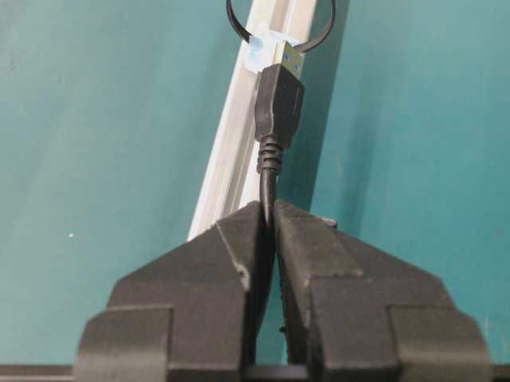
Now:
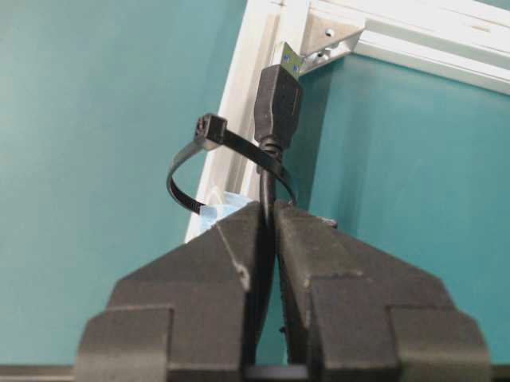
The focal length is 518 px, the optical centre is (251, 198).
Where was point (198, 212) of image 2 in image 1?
[248, 40]
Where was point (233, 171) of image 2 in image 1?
[276, 13]
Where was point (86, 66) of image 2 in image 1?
out of view
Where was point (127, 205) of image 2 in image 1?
[180, 54]
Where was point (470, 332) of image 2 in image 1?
on the gripper
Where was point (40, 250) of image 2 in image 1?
[107, 85]
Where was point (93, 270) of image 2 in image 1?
[153, 103]
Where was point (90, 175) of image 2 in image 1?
[148, 29]
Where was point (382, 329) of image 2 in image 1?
on the gripper
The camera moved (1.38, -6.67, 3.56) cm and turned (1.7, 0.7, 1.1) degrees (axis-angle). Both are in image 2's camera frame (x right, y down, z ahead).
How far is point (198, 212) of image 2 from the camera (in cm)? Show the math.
Same point in image 1: (248, 40)
Lens distortion: small
With the camera's turn undone = (248, 40) rotated by (-1.7, -0.7, -1.1) degrees = (239, 57)
Disparity in y = 57 - 212 = -155 px
Pixels from centre = 57 - 198 = -141 px
Depth = (focal length × move down - pixels from centre × move ahead) / disparity = (518 × (-6.67) - (-141) × 3.56) / (-155) = (-3455.06 - (-501.96)) / (-155) = -2953.1 / (-155) = 19.1 cm
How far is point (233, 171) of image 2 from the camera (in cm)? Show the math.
Same point in image 1: (276, 13)
Lens distortion: small
With the camera's turn undone = (276, 13) rotated by (-1.7, -0.7, -1.1) degrees = (266, 30)
Disparity in y = 30 - 171 = -141 px
Pixels from centre = 30 - 198 = -168 px
Depth = (focal length × move down - pixels from centre × move ahead) / disparity = (518 × (-6.67) - (-168) × 3.56) / (-141) = (-3455.06 - (-598.08)) / (-141) = -2856.98 / (-141) = 20.3 cm
